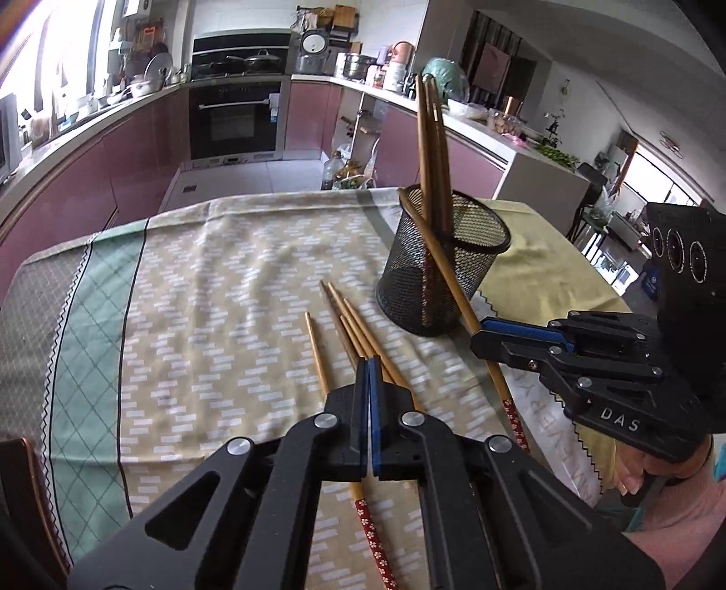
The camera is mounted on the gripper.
Query: Roughly how far is pixel (x=449, y=332) from the holder located at (x=403, y=283) in the actual scene? (Unit: centimetres) Digits only.
Result: 7
Query: Roughly how far is pixel (x=566, y=115) from pixel (x=233, y=191) in the actual scene? (Unit: centimetres) Digits only.
Result: 513
Query: How far is pixel (x=598, y=282) away from pixel (x=580, y=261)? (Unit: centimetres) Digits only.
Result: 6
Query: Say whether the holder located at (x=403, y=283) sits closer to the lens than pixel (x=233, y=191) does. (yes/no)
Result: Yes
Query: Pixel (x=221, y=79) — depth? (Unit: centimetres) Digits only.
Result: 144
Query: Based on this photo, what's the distance between pixel (x=468, y=139) and pixel (x=221, y=79)? (Unit: centimetres) Digits only.
Result: 195
Query: Relative to the camera, is pixel (x=449, y=332) farther off than pixel (x=598, y=282)? (yes/no)
Result: No
